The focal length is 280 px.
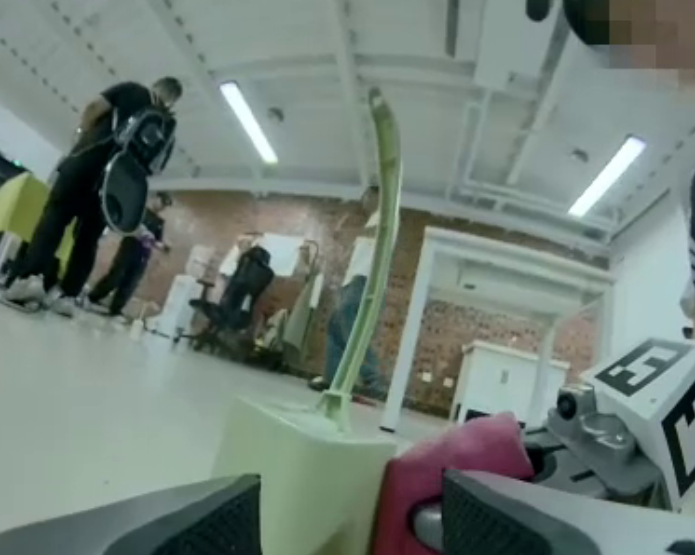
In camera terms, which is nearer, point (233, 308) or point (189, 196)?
point (233, 308)

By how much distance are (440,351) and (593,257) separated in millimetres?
2495

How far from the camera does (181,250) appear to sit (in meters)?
4.144

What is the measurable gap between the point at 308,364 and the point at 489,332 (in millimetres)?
2119

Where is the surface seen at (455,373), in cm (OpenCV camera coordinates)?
(119.4, 102.5, 281.4)

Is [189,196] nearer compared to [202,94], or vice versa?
[202,94]

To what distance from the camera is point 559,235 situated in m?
3.140

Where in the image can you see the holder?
(304,501)

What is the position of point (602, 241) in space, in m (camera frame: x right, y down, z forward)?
(3.381, -0.636, 3.020)

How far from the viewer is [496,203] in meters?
3.387

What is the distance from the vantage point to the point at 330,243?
3704 millimetres

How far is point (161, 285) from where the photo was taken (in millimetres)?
3954

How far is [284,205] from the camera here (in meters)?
4.090

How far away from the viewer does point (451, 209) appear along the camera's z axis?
356.9 centimetres

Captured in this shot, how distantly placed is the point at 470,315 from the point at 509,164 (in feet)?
6.036

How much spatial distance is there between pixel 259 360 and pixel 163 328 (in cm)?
154.6

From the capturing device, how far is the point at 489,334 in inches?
114.85
